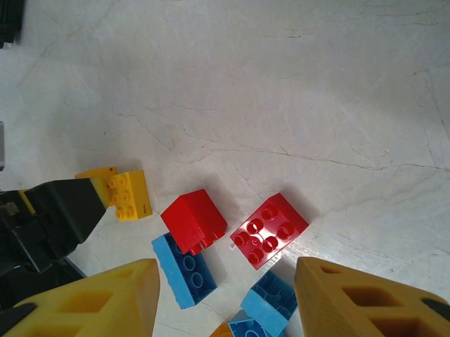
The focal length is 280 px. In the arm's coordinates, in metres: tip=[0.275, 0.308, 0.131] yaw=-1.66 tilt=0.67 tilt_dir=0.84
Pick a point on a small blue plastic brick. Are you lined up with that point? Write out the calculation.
Small blue plastic brick: pixel (190, 279)
Going straight down, the gripper lands at: (315, 207)
Error right in the image ≈ -0.099 m
Error up in the image ≈ -0.069 m
Image right, in the arm's axes = (cos(yaw), sin(yaw)) = (cos(-1.66), sin(-1.66)) = (-0.089, -0.996)
Image up, in the arm's axes = (-sin(yaw), cos(yaw)) = (0.996, -0.089)
Move = error right × image right + error up × image up = -0.099 × (-0.089, -0.996) + (-0.069) × (0.996, -0.089) = (-0.060, 0.105) m
Target = tip + move = (0.275, 0.308) + (-0.060, 0.105) = (0.215, 0.413) m
Distance to move = √((-0.060)² + 0.105²) = 0.121 m
Lined up (within 0.02 m)? 0.121 ≥ 0.02, so no
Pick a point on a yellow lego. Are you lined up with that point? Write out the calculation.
Yellow lego: pixel (129, 193)
Going straight down, the gripper lands at: (315, 207)
Error right in the image ≈ -0.176 m
Error up in the image ≈ -0.002 m
Image right, in the arm's axes = (cos(yaw), sin(yaw)) = (cos(-1.66), sin(-1.66)) = (-0.089, -0.996)
Image up, in the arm's axes = (-sin(yaw), cos(yaw)) = (0.996, -0.089)
Move = error right × image right + error up × image up = -0.176 × (-0.089, -0.996) + (-0.002) × (0.996, -0.089) = (0.014, 0.175) m
Target = tip + move = (0.275, 0.308) + (0.014, 0.175) = (0.289, 0.483) m
Distance to move = √(0.014² + 0.175²) = 0.176 m
Lined up (within 0.02 m)? 0.176 ≥ 0.02, so no
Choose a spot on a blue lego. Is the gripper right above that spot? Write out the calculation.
Blue lego: pixel (242, 326)
Going straight down, the gripper lands at: (315, 207)
Error right in the image ≈ -0.050 m
Error up in the image ≈ -0.096 m
Image right, in the arm's axes = (cos(yaw), sin(yaw)) = (cos(-1.66), sin(-1.66)) = (-0.089, -0.996)
Image up, in the arm's axes = (-sin(yaw), cos(yaw)) = (0.996, -0.089)
Move = error right × image right + error up × image up = -0.050 × (-0.089, -0.996) + (-0.096) × (0.996, -0.089) = (-0.091, 0.058) m
Target = tip + move = (0.275, 0.308) + (-0.091, 0.058) = (0.184, 0.366) m
Distance to move = √((-0.091)² + 0.058²) = 0.108 m
Lined up (within 0.02 m)? 0.108 ≥ 0.02, so no
